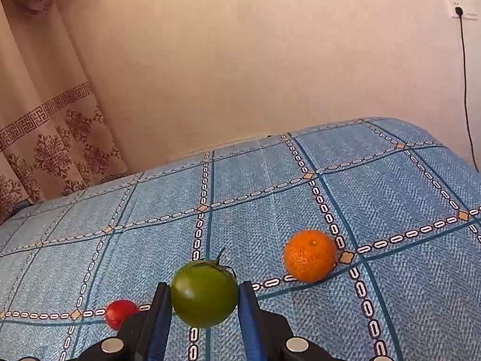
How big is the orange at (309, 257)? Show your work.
Physical size ≈ 3.8 cm
Edge pixels: (309, 229), (309, 282)
Apparent size = 282 - 229 = 53 px
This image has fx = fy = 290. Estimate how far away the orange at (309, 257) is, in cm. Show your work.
Depth = focal length * physical size / apparent size = 290 * 3.8 / 53 = 20.8 cm
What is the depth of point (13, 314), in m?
0.272
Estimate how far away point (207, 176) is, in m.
0.392
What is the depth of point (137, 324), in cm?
9.2
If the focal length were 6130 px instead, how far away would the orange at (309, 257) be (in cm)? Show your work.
Depth = focal length * physical size / apparent size = 6130 * 3.8 / 53 = 439.5 cm
